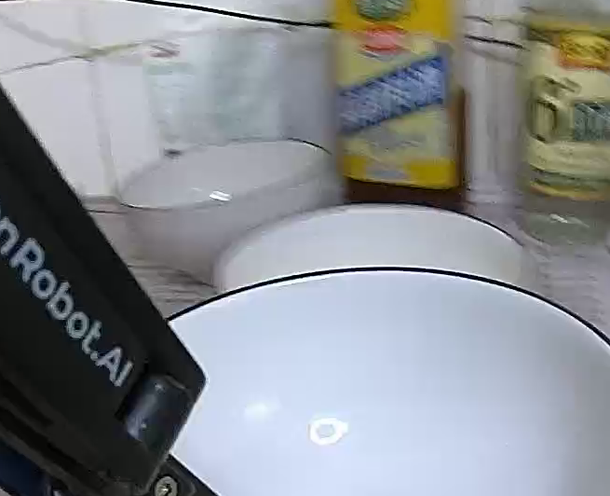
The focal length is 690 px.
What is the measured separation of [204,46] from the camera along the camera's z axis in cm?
48.1

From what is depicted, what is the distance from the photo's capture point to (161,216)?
354 millimetres

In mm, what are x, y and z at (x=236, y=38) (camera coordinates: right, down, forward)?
(-49, -149, 474)

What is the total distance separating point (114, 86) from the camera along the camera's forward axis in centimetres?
54.3

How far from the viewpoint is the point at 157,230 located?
0.364 m

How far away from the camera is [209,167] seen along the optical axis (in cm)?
44.6

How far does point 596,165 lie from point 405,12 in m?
0.143

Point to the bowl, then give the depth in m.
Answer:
(399,440), 0.159 m

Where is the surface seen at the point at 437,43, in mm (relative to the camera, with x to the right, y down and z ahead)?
(75, -123, 393)

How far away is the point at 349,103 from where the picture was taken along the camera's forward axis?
1.425 ft

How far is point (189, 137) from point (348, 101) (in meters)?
0.117

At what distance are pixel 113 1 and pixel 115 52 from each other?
1.68 inches

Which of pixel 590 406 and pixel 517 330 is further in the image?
pixel 517 330

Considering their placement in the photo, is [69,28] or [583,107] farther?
[69,28]

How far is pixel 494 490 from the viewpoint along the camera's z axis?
0.138 meters

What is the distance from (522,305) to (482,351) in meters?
0.014

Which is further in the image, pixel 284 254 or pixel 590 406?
pixel 284 254

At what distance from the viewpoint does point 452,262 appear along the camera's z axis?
294mm
